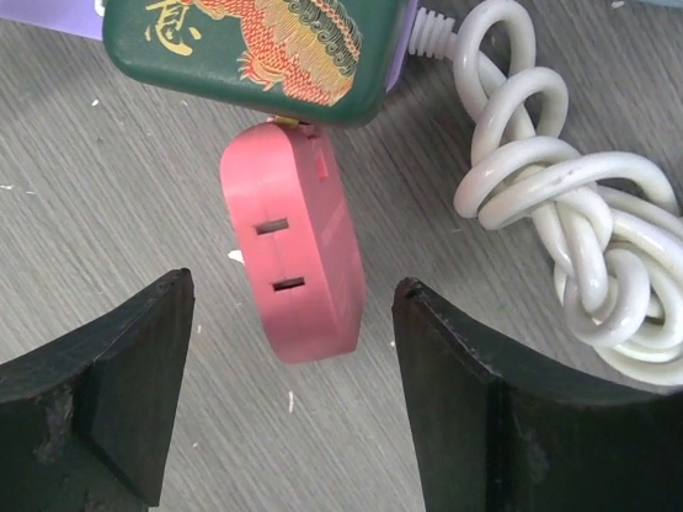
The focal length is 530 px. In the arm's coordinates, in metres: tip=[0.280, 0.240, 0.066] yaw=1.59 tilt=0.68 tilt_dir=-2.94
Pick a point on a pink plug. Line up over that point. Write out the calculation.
Pink plug: at (279, 176)
Going straight down, the gripper lands at: (290, 287)
Offset right in the picture ≈ 0.004 m
Offset up in the picture ≈ 0.035 m
Picture right, in the arm's axes = (cos(yaw), sin(yaw)) = (cos(1.59), sin(1.59)) = (-0.019, 1.000)
Picture up, in the arm's axes = (-sin(yaw), cos(yaw)) = (-1.000, -0.019)
Move = offset right × picture right + offset up × picture up = 0.004 × (-0.019, 1.000) + 0.035 × (-1.000, -0.019) = (-0.035, 0.003) m
Goal = tip + move = (0.280, 0.240) + (-0.035, 0.003) = (0.245, 0.243) m
Distance to move = √((-0.035)² + 0.003²) = 0.035 m
Lined up already (within 0.02 m)? 0.035 ≥ 0.02, so no
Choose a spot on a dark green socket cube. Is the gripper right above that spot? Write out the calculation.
Dark green socket cube: at (255, 10)
Going straight down, the gripper lands at: (290, 287)
Offset right in the picture ≈ 0.000 m
Offset up in the picture ≈ 0.066 m
Picture right, in the arm's axes = (cos(yaw), sin(yaw)) = (cos(1.59), sin(1.59)) = (-0.019, 1.000)
Picture up, in the arm's axes = (-sin(yaw), cos(yaw)) = (-1.000, -0.019)
Move = offset right × picture right + offset up × picture up = 0.000 × (-0.019, 1.000) + 0.066 × (-1.000, -0.019) = (-0.066, -0.001) m
Goal = tip + move = (0.280, 0.240) + (-0.066, -0.001) = (0.214, 0.239) m
Distance to move = √((-0.066)² + (-0.001)²) = 0.066 m
Lined up (within 0.02 m)? 0.066 ≥ 0.02, so no
